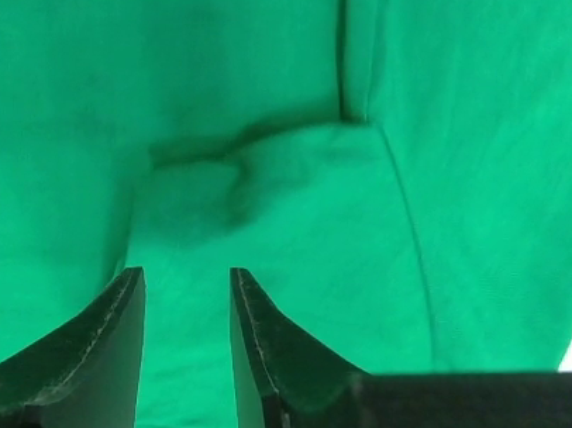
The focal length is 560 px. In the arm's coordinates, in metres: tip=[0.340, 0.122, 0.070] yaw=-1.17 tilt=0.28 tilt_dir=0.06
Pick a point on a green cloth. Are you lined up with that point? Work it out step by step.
Green cloth: pixel (365, 87)
Spot straight below the gripper: (175, 178)
Error right in the picture ~ 0.063 m
Error up in the picture ~ 0.030 m
Picture right, in the arm's axes = (cos(yaw), sin(yaw)) = (cos(-1.17), sin(-1.17)) = (0.390, -0.921)
Picture up, in the arm's axes = (-sin(yaw), cos(yaw)) = (0.921, 0.390)
Move = error right * picture right + error up * picture up = 0.063 * (0.390, -0.921) + 0.030 * (0.921, 0.390) = (0.052, -0.046) m
New position = tip + move = (0.340, 0.122) + (0.052, -0.046) = (0.392, 0.076) m
Distance to move = sqrt(0.052**2 + (-0.046)**2) = 0.069 m
Lined up (within 0.02 m)? 0.069 >= 0.02, so no
